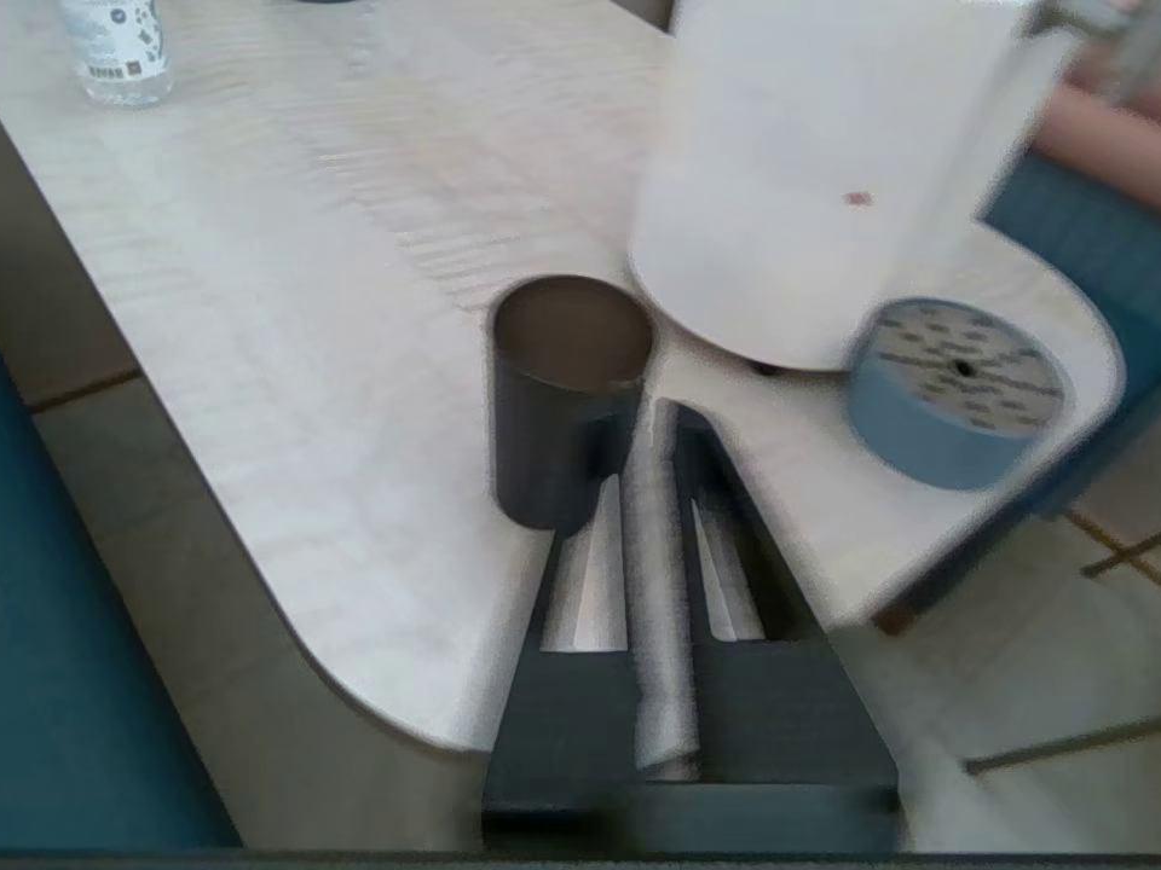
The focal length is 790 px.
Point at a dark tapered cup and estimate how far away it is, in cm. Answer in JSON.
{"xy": [561, 398], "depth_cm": 33.7}
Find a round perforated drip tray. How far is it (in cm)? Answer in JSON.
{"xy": [948, 392], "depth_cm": 46.0}
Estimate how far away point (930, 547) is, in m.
0.453
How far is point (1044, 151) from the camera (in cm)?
119.4
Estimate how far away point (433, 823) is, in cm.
97.5
